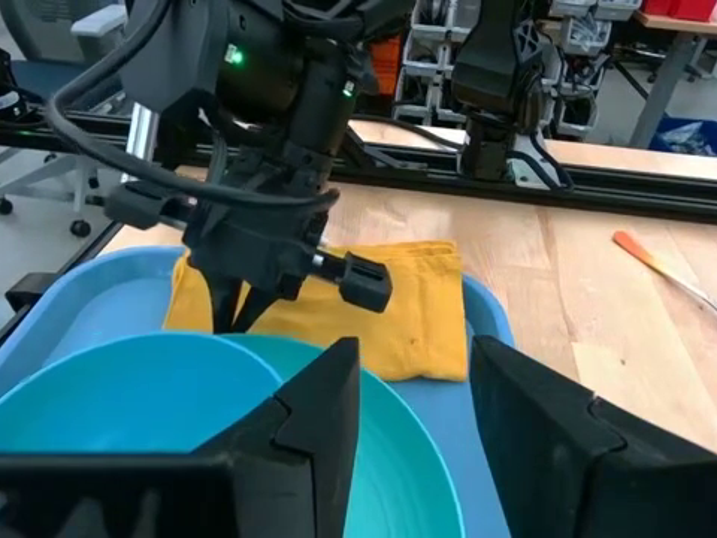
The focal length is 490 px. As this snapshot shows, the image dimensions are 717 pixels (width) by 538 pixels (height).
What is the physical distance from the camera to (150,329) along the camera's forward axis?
0.370m

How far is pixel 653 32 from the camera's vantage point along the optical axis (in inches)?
76.59

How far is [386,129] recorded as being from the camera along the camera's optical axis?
0.662 metres

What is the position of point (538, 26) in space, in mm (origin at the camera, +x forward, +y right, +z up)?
(485, 183, 247)

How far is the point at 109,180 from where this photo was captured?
2078 mm

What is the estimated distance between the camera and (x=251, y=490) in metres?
0.038

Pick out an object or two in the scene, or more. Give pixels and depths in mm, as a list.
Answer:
- yellow napkin (410, 307): 373 mm

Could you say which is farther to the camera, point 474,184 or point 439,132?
point 439,132

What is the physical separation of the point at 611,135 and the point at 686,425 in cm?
264.5

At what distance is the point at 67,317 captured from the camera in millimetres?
373

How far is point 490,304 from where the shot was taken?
1.255ft

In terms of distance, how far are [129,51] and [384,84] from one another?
2.291 meters

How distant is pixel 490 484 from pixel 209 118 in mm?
263

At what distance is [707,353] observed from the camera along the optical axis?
1.229 feet

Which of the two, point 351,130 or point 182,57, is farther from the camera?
point 351,130

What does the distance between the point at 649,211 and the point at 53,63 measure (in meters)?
2.075

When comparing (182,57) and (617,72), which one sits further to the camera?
(617,72)

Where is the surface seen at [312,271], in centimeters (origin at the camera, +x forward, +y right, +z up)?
(30.2, -2.8, -0.1)
